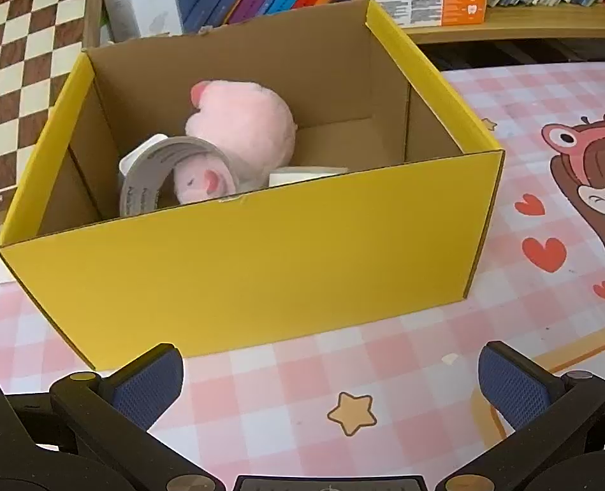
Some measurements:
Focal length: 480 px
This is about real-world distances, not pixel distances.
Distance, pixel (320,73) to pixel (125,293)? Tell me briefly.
About 25.0 cm apart.

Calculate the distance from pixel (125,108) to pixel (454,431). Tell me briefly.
Somewhere around 34.2 cm.

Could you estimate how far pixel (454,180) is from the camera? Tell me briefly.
Close to 20.8 cm.

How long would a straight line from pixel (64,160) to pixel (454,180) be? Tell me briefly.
Somewhere around 23.2 cm.

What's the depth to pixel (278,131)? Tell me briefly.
33.3 cm, roughly.

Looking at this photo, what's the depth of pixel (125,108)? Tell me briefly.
Its depth is about 36.9 cm.

